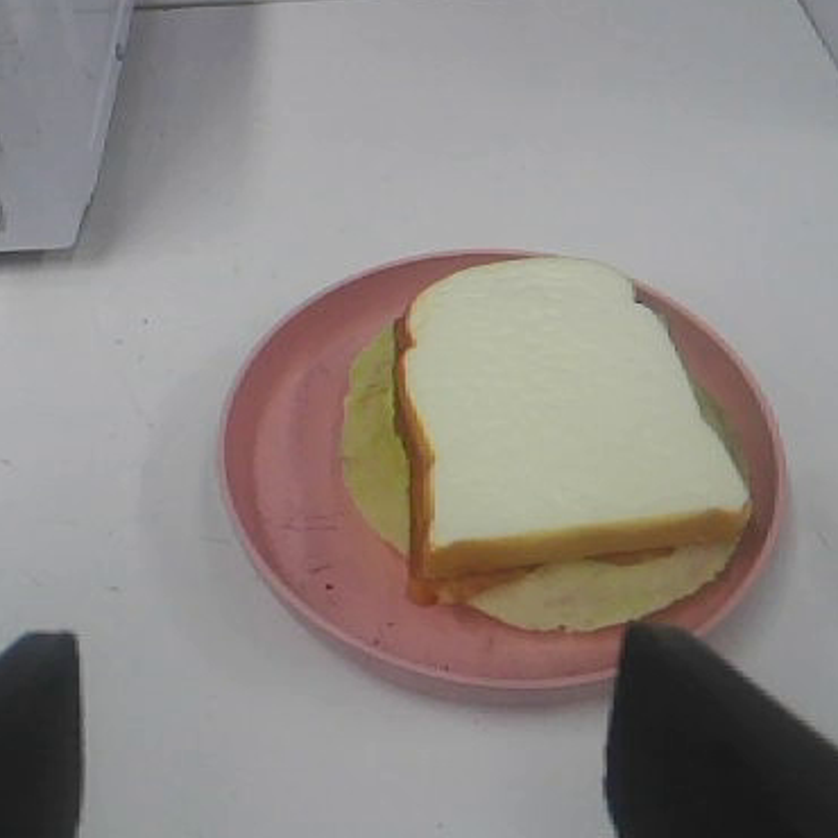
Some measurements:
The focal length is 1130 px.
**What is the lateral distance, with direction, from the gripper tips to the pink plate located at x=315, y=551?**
0.4 centimeters left

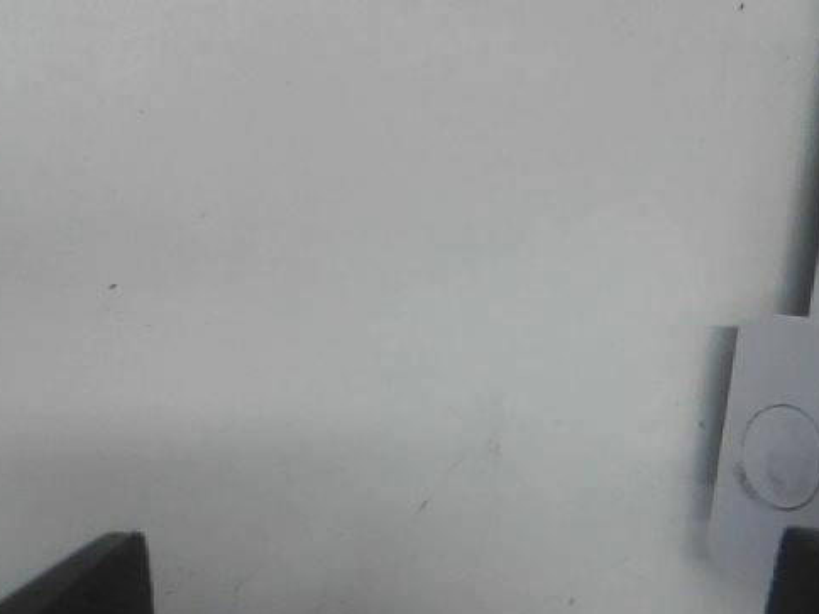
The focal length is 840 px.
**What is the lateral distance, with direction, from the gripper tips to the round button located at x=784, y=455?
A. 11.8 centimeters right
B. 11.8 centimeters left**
A.

